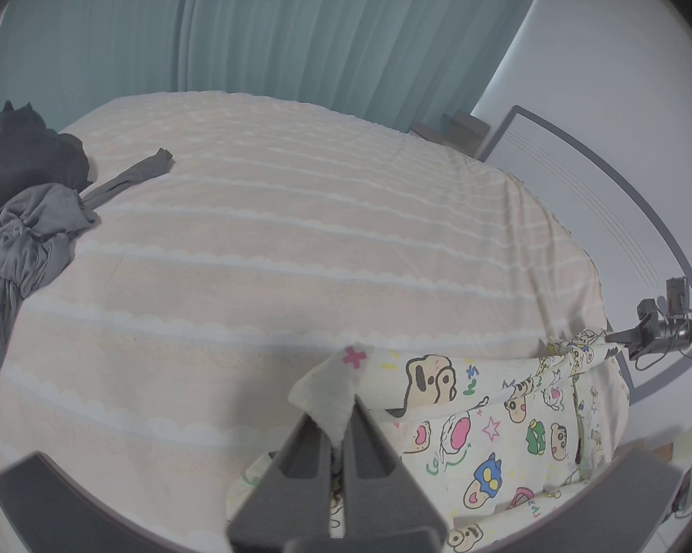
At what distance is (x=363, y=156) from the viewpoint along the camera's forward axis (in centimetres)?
50.2

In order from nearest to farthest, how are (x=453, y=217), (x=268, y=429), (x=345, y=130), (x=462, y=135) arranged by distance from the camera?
(x=268, y=429)
(x=453, y=217)
(x=345, y=130)
(x=462, y=135)

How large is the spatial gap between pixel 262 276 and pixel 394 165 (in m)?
0.49

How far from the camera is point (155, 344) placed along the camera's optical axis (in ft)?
0.42

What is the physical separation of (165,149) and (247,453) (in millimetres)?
487

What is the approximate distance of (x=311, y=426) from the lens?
63 millimetres

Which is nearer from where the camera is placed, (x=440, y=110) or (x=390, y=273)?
(x=390, y=273)

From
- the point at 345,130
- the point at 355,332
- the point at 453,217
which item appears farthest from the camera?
the point at 345,130

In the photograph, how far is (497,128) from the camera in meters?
1.00

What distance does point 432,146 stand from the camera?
89.4 centimetres

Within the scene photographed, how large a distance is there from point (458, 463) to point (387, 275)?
0.20 metres

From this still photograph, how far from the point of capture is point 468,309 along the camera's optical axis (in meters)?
0.27

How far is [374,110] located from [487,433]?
1.48 metres

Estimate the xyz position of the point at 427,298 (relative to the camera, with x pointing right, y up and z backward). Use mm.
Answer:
(99, -27, -253)

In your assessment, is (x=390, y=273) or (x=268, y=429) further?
(x=390, y=273)

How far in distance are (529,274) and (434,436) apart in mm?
463

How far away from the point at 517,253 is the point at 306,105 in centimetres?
89.7

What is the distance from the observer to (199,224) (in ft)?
0.70

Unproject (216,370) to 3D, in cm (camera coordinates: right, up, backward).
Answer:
(-9.5, -7.0, -13.5)

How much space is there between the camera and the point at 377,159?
1.696 ft

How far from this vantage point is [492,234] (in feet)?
1.53

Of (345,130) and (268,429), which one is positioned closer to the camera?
(268,429)

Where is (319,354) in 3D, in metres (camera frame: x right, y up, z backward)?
(-0.022, -0.064, -0.171)
